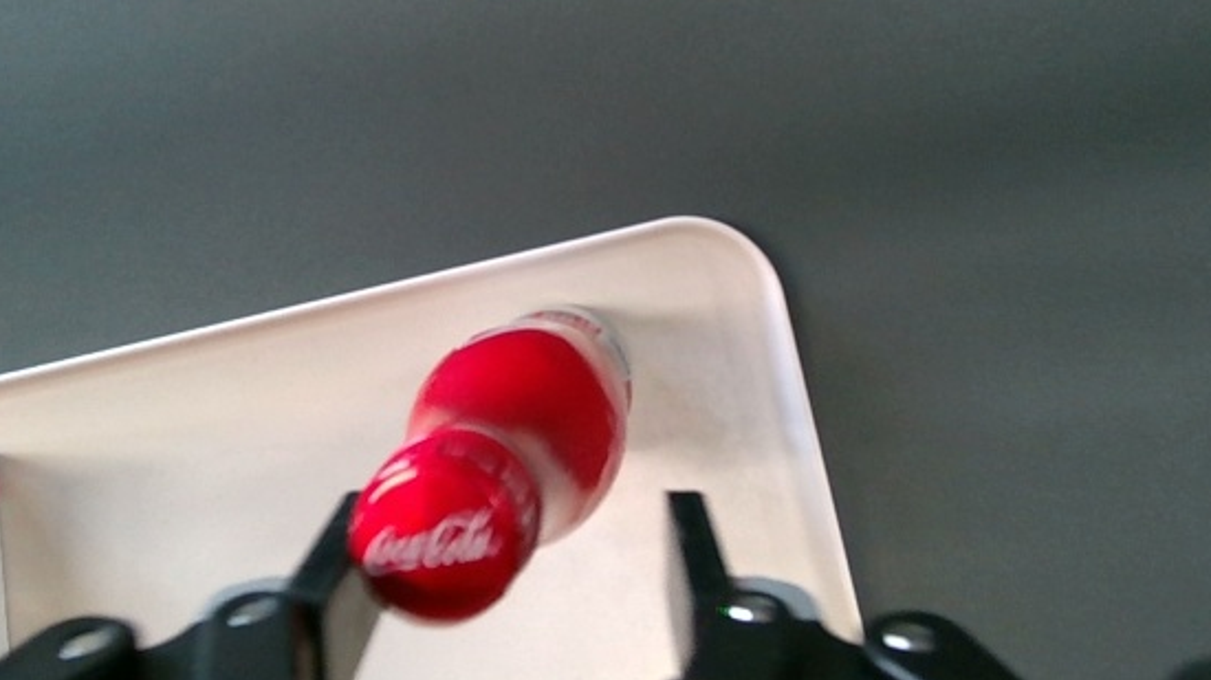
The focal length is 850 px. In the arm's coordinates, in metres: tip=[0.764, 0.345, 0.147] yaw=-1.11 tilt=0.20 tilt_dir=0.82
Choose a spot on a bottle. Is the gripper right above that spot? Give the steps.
Bottle: at (514, 452)
Where the gripper would land: (514, 532)
Error right in the picture ~ 0.003 m
Error up in the picture ~ 0.017 m
Picture right, in the arm's axes = (cos(yaw), sin(yaw)) = (cos(-1.11), sin(-1.11)) = (0.445, -0.896)
Picture up, in the arm's axes = (-sin(yaw), cos(yaw)) = (0.896, 0.445)
Move = error right * picture right + error up * picture up = 0.003 * (0.445, -0.896) + 0.017 * (0.896, 0.445) = (0.017, 0.005) m
Target = tip + move = (0.764, 0.345) + (0.017, 0.005) = (0.781, 0.350) m
Distance to move = sqrt(0.017**2 + 0.005**2) = 0.018 m
Lined up (within 0.02 m)? 0.018 < 0.02, so yes
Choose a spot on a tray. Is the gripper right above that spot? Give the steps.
Tray: at (186, 439)
Where the gripper would land: (514, 532)
Error right in the picture ~ -0.146 m
Error up in the picture ~ -0.010 m, ignoring height (the point only appears above the landing spot because of the viewpoint)
Picture right, in the arm's axes = (cos(yaw), sin(yaw)) = (cos(-1.11), sin(-1.11)) = (0.445, -0.896)
Picture up, in the arm's axes = (-sin(yaw), cos(yaw)) = (0.896, 0.445)
Move = error right * picture right + error up * picture up = -0.146 * (0.445, -0.896) + (-0.010) * (0.896, 0.445) = (-0.074, 0.126) m
Target = tip + move = (0.764, 0.345) + (-0.074, 0.126) = (0.690, 0.471) m
Distance to move = sqrt((-0.074)**2 + 0.126**2) = 0.146 m
Lined up (within 0.02 m)? 0.146 >= 0.02, so no
